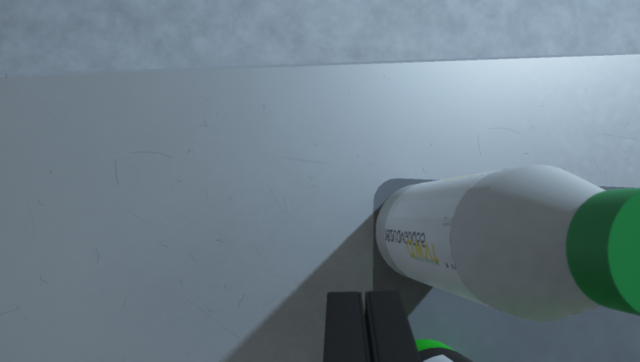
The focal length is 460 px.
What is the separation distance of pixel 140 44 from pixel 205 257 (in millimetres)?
889

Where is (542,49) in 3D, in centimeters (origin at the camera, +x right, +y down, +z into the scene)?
(55.7, -33.0, 116.0)

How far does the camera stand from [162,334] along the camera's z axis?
0.21m

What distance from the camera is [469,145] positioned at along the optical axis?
0.25 meters

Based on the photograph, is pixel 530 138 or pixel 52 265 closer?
pixel 52 265

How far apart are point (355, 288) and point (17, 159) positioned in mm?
166

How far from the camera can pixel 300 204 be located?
22.7 cm

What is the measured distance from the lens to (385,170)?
9.31 inches

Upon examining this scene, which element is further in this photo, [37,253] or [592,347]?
[592,347]

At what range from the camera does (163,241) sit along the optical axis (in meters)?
0.21

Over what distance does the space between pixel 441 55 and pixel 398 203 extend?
3.210 feet

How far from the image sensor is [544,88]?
0.26 meters

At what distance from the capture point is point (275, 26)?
1.03 meters

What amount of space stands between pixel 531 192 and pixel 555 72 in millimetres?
160

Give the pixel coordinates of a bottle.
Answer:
(518, 240)

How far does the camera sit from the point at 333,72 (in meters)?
0.23

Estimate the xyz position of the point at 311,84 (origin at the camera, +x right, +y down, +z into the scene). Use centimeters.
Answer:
(-0.4, -4.8, 23.2)

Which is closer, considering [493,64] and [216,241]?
[216,241]
